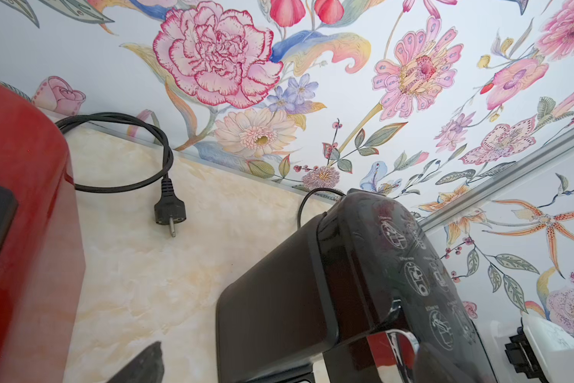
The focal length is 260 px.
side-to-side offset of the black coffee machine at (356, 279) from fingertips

4 cm to the right

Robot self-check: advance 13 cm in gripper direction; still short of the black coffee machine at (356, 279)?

No

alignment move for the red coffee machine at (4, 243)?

12 cm to the left; 3 cm up

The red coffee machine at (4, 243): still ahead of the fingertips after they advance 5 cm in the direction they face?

No

